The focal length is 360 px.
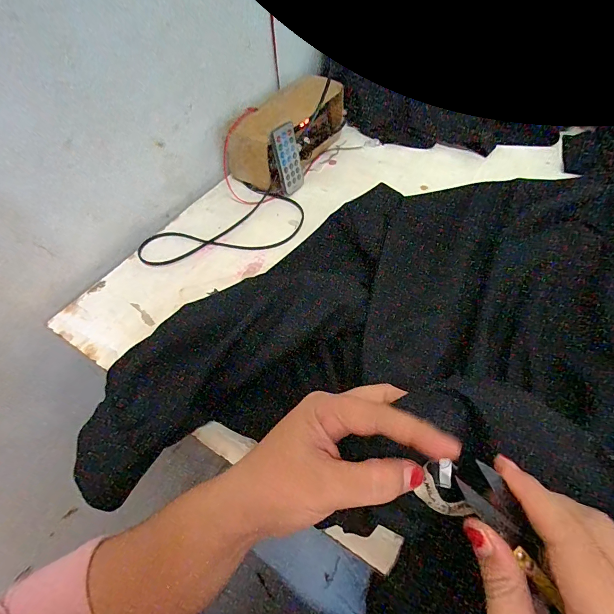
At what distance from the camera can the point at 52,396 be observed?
1.487ft

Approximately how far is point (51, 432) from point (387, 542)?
43.5cm

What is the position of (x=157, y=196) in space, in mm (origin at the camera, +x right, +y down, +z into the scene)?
(-188, -139, 459)

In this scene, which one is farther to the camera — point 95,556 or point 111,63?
point 111,63

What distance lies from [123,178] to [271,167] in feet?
0.58

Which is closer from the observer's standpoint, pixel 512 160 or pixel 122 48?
pixel 122 48

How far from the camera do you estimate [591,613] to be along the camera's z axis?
13.9cm

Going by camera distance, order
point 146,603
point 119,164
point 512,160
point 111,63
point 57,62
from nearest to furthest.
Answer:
point 146,603 < point 57,62 < point 111,63 < point 119,164 < point 512,160

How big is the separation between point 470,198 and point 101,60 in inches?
17.36

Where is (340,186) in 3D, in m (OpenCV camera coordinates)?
(0.046, -0.168, 0.506)

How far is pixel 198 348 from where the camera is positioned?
35.1 cm

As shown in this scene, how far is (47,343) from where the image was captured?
16.58 inches

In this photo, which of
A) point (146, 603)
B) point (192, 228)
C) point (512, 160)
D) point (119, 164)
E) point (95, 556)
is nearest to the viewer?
point (146, 603)

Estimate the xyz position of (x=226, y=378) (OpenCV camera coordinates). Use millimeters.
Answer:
(-78, 70, 355)

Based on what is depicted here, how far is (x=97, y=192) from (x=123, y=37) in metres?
0.15

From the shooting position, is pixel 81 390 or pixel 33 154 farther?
pixel 81 390

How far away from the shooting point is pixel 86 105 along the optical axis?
1.168ft

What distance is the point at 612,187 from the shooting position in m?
0.45

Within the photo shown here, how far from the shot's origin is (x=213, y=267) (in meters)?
0.43

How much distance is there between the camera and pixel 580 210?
43.1cm

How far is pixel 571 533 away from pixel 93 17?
20.01 inches

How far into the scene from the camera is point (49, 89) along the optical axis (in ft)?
1.06

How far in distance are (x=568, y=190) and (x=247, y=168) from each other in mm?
411
